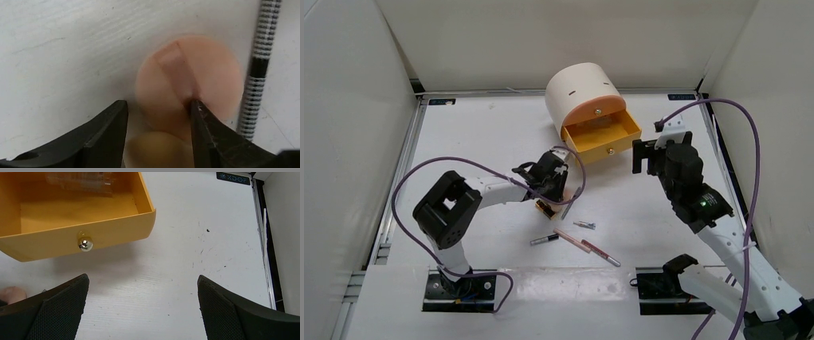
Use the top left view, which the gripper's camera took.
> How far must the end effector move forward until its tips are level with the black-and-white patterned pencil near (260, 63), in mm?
22 millimeters
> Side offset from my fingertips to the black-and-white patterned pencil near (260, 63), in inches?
2.3 inches to the right
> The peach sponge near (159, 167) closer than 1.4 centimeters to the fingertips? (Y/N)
N
